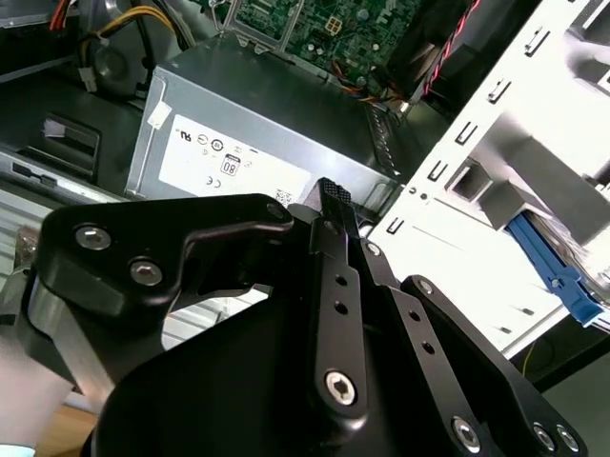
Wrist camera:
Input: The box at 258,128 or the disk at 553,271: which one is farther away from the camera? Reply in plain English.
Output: The disk is the farther one.
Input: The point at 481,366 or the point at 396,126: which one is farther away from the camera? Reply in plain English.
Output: The point at 396,126 is the farther one.
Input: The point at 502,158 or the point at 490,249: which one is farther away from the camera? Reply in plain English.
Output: The point at 490,249 is the farther one.
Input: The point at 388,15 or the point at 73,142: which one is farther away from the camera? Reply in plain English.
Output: The point at 388,15 is the farther one.
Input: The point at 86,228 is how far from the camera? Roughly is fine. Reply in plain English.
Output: Roughly 75 mm from the viewpoint.
